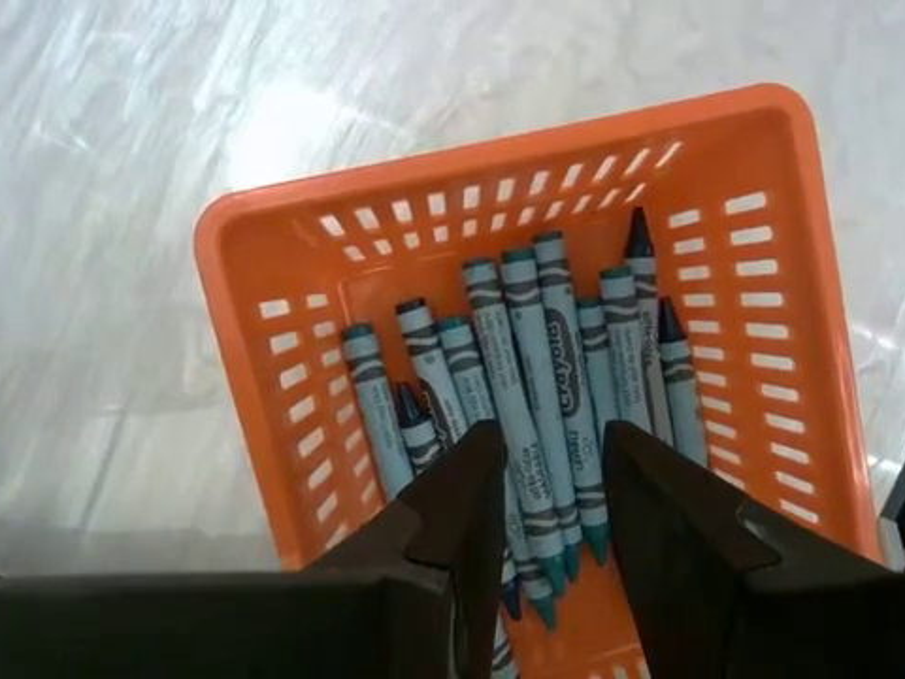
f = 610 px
In the gripper's frame, the orange tray at 775,302's up/down displacement from the approach line is 2.1 centimetres up.
The blue crayons at 540,387 lie roughly 4.1 centimetres from the fingertips.
For the fingertips to be even with the orange tray at 775,302, the arm must advance 2.3 centimetres.
Relative to the jaws, the side-to-side position of the orange tray at 775,302 is 4.6 centimetres to the right.
